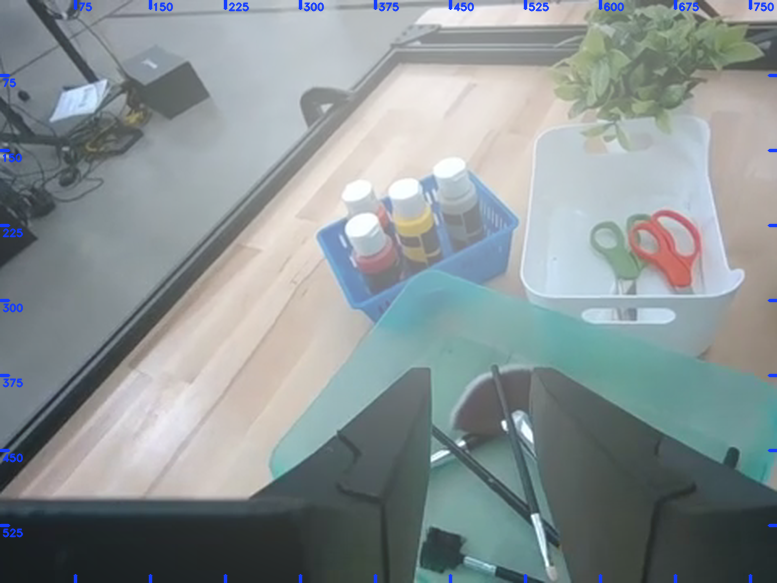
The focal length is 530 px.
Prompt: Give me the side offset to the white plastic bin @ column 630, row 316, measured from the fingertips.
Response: Right 12.0 centimeters

